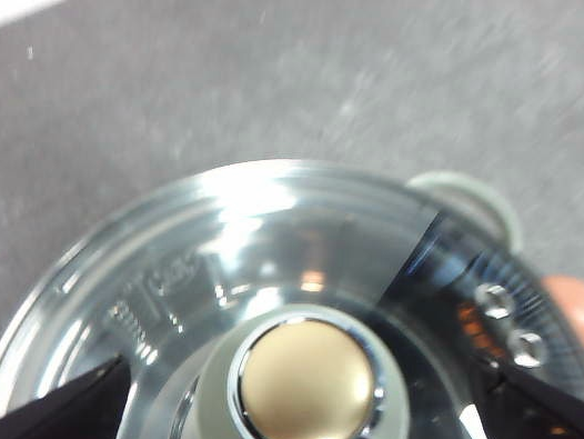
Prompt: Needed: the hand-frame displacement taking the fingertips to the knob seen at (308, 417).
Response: Right by 0.002 m, down by 0.018 m, forward by 0.004 m

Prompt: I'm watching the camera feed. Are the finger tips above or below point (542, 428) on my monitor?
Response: Above

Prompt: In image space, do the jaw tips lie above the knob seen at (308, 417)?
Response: Yes

